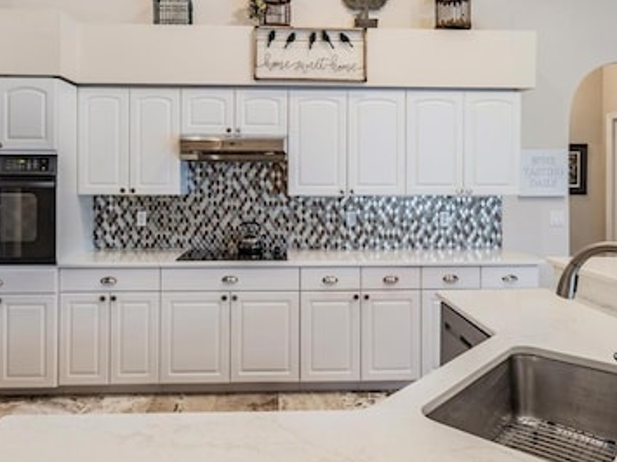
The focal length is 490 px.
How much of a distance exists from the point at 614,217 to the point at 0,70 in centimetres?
580

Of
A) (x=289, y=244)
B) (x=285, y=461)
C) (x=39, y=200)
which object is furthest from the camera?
(x=289, y=244)

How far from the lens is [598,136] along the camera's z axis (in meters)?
5.59

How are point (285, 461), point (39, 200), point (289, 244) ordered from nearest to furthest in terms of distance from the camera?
1. point (285, 461)
2. point (39, 200)
3. point (289, 244)

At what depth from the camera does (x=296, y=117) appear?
337cm

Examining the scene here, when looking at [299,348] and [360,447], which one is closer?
[360,447]

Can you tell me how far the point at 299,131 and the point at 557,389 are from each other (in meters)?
2.35

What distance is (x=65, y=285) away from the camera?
10.3 feet

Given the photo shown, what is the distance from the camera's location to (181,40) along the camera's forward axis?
127 inches

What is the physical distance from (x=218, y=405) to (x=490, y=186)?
2.35 meters

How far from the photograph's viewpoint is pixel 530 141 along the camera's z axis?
3754 millimetres

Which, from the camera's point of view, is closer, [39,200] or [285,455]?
[285,455]

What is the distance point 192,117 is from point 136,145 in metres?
0.43

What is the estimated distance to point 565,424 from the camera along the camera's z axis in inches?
57.5

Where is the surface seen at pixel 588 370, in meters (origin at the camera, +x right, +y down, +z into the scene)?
(0.78, 0.39, 1.44)

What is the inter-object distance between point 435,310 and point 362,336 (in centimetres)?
51

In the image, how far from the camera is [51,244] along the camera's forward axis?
3.11 metres

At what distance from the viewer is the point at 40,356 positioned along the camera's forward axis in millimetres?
3164

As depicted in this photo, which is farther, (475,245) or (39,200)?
(475,245)

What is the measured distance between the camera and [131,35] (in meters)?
3.20

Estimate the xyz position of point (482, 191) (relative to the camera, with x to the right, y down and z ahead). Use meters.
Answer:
(1.23, -0.29, 3.50)

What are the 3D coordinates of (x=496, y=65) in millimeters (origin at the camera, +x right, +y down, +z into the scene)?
(1301, -1162, 3364)

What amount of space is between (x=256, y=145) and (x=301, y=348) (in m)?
1.37
